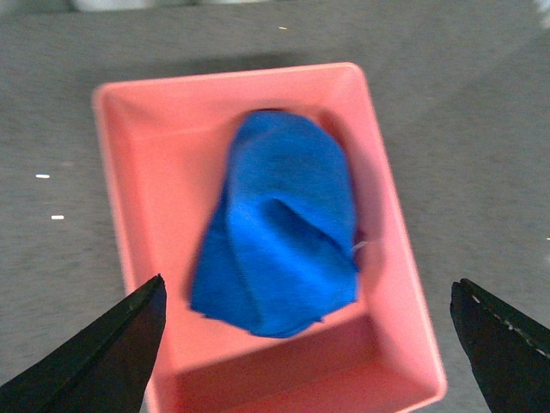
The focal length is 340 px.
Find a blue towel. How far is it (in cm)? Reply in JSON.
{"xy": [279, 227], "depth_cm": 28.8}
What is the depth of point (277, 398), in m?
0.348
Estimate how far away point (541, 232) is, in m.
0.451
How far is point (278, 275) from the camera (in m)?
0.307
